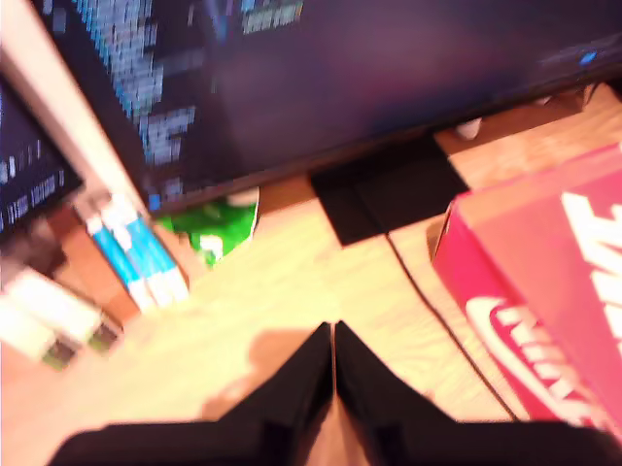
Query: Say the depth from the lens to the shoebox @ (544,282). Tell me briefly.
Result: That's 35.9 cm.
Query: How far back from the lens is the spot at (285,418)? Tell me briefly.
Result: Maybe 8.0 cm.
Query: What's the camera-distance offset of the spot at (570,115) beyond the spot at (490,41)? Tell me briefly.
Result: 21.6 cm more distance.
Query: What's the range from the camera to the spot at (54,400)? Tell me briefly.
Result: It's 43.5 cm away.
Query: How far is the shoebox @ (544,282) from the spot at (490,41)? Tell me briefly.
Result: Around 22.3 cm.
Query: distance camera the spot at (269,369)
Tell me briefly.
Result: Maybe 44.2 cm.
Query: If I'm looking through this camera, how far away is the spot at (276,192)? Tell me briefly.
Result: Its depth is about 57.4 cm.
